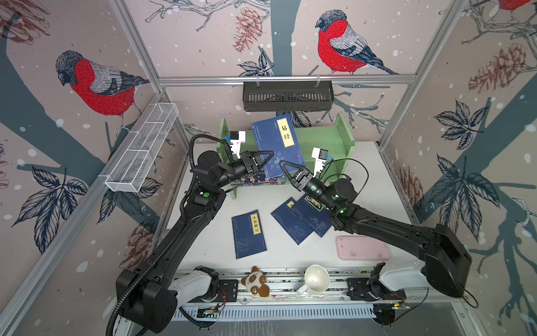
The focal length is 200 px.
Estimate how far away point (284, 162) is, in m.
0.62
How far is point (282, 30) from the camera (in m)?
0.82
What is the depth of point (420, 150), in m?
0.93
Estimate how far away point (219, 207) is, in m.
0.56
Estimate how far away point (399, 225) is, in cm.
49.7
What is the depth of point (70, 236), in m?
0.52
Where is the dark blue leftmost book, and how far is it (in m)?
(249, 237), 0.865 m
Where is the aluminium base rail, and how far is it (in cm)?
(334, 300), 72.9 cm
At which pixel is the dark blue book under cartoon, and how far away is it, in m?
(289, 214), 0.928 m
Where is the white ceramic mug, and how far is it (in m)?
(317, 277), 0.758 m
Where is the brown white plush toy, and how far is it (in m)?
(255, 282), 0.737 m
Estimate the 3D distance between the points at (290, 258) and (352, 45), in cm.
92.2
